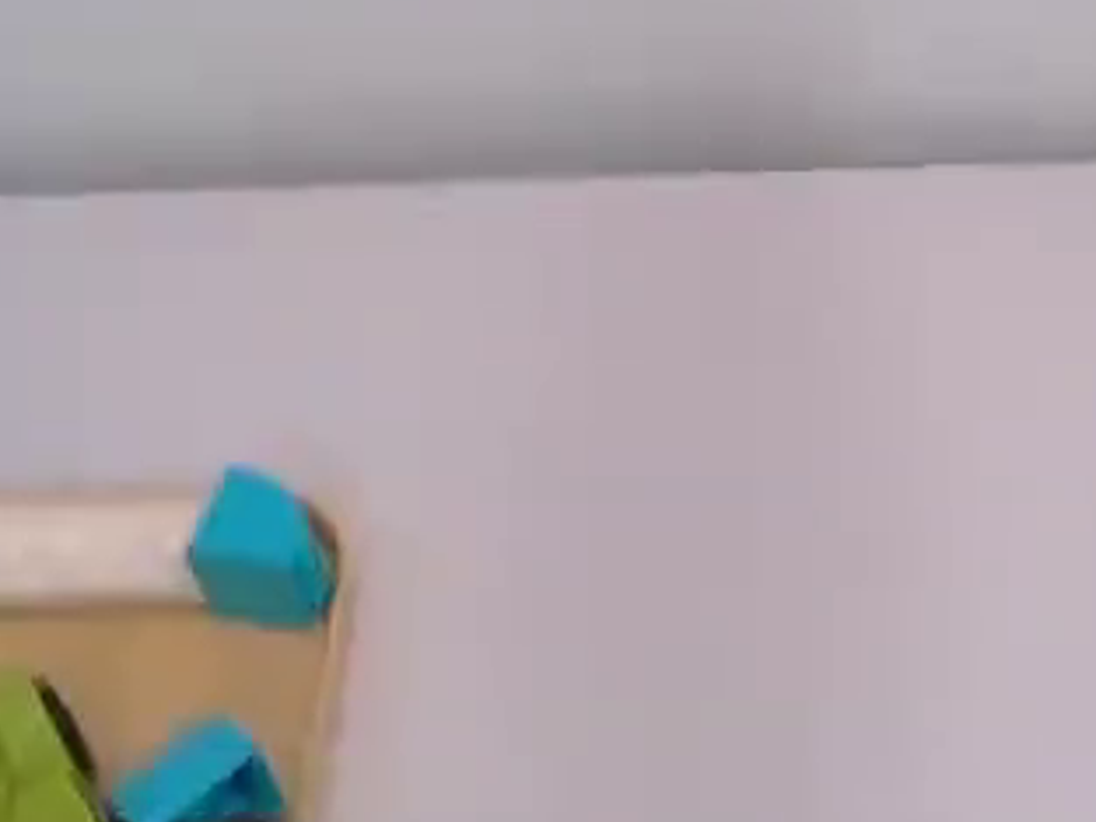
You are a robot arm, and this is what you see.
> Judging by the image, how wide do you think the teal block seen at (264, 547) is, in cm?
4.2 cm
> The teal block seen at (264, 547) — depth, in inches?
14.5 in
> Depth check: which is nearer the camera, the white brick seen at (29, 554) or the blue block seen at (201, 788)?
the blue block
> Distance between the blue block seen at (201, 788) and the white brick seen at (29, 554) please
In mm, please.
112 mm
